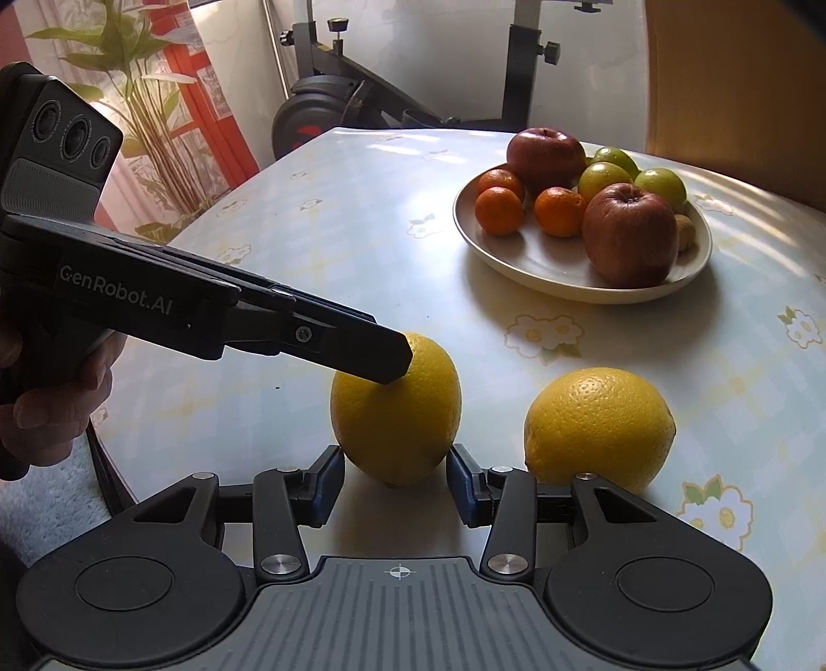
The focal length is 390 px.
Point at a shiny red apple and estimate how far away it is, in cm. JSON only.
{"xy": [629, 227], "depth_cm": 17.7}
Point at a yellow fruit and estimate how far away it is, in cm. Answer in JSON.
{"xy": [397, 429], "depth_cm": 12.4}
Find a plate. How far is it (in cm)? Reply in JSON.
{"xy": [555, 266], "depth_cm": 23.7}
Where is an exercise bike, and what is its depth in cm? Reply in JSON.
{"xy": [336, 92], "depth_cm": 83.9}
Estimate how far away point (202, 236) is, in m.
0.424
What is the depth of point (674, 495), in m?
0.133
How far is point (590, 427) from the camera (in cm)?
11.6
